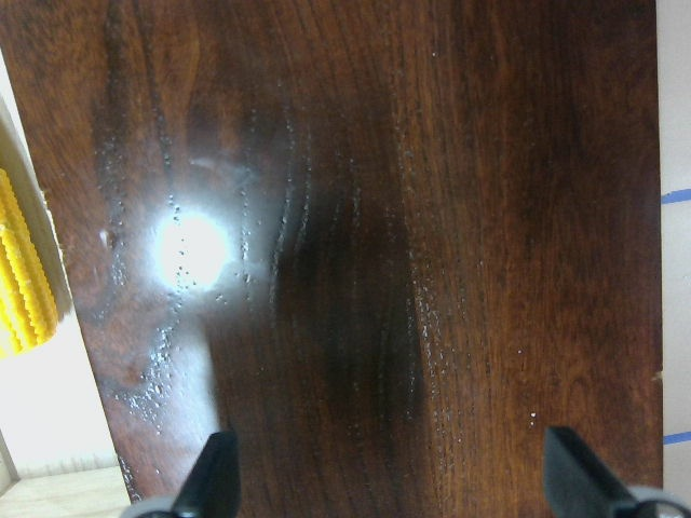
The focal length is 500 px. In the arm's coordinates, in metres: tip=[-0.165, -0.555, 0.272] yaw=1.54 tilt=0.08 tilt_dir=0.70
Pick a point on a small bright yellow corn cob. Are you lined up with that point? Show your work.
Small bright yellow corn cob: pixel (27, 302)
Where the gripper would land: (368, 362)
Offset right in the picture ≈ -0.178 m
Offset up in the picture ≈ 0.021 m
Picture right, in the arm's axes = (cos(yaw), sin(yaw)) = (cos(1.54), sin(1.54)) = (0.031, 1.000)
Picture up, in the arm's axes = (-sin(yaw), cos(yaw)) = (-1.000, 0.031)
Move = offset right × picture right + offset up × picture up = -0.178 × (0.031, 1.000) + 0.021 × (-1.000, 0.031) = (-0.027, -0.177) m
New position = tip + move = (-0.165, -0.555) + (-0.027, -0.177) = (-0.192, -0.732) m
Distance to move = √((-0.027)² + (-0.177)²) = 0.179 m
Lined up (within 0.02 m)? 0.179 ≥ 0.02, so no
